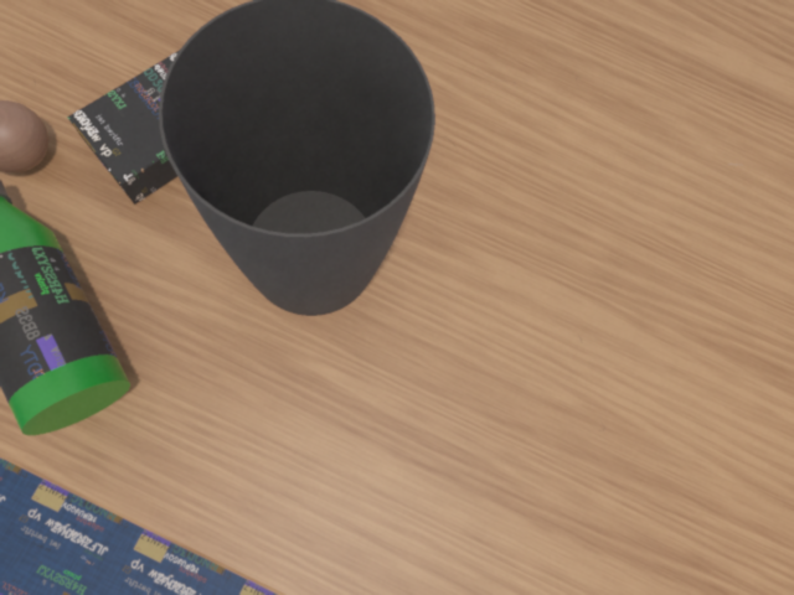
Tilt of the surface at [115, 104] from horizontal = 0 deg
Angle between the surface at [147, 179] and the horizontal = 90 deg
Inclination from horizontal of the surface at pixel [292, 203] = 0 deg
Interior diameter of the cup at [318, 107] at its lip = 98 millimetres
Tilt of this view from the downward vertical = 17 deg
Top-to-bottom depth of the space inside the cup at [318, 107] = 151 millimetres
